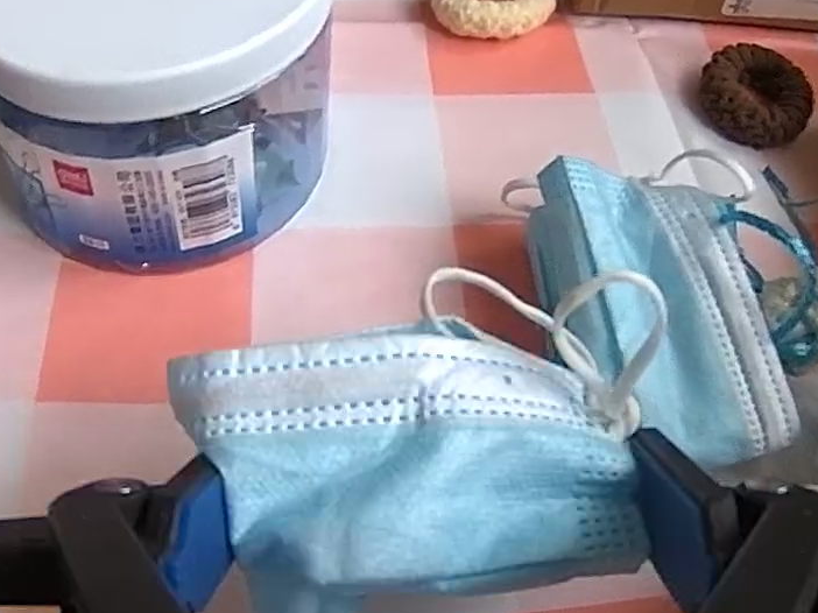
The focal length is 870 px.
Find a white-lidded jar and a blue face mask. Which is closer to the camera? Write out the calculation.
White-lidded jar: at (148, 30), depth: about 18.4 cm
Blue face mask: at (432, 456), depth: about 11.9 cm
Depths: 11.9 < 18.4
Answer: blue face mask
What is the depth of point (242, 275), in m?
0.228
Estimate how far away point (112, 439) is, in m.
0.192
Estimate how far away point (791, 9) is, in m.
0.322
